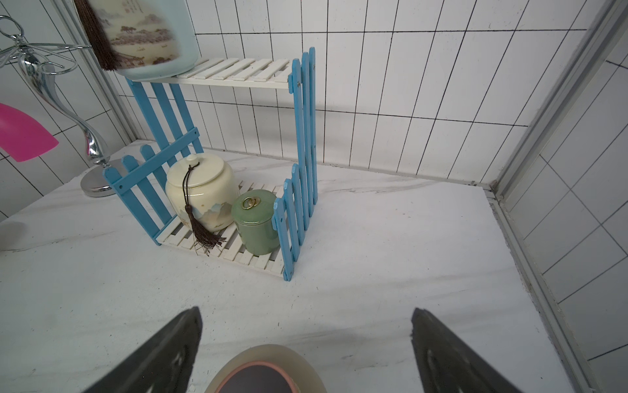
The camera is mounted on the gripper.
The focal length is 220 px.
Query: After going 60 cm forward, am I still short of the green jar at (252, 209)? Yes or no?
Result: No.
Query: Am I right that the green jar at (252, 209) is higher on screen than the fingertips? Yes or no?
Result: Yes.
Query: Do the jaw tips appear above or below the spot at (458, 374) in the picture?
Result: Above.
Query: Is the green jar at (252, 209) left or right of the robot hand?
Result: Left.
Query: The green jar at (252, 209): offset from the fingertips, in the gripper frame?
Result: 9.2 cm left; 8.9 cm down; 25.1 cm forward.
